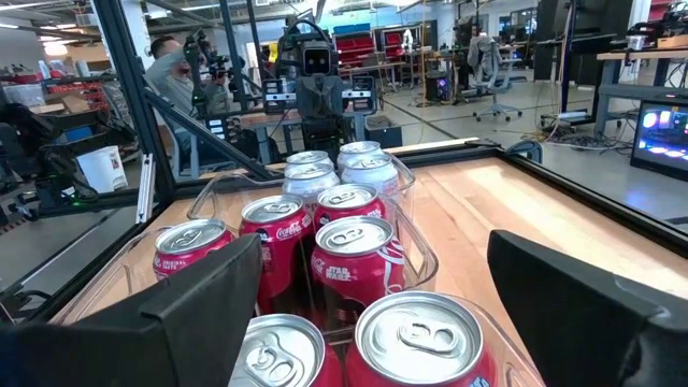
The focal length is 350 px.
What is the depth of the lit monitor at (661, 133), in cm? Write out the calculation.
Actual span ≈ 55.5 cm
Opposite edges: (658, 171), (664, 103)
Span in the image = √((664 - 658)² + (171 - 103)²) = 68 px
Depth = focal length × actual span / span in the image = 350 × 55.5 / 68 = 285.7 cm
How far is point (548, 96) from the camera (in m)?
4.338
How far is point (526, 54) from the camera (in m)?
4.589
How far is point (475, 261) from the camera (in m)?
0.425
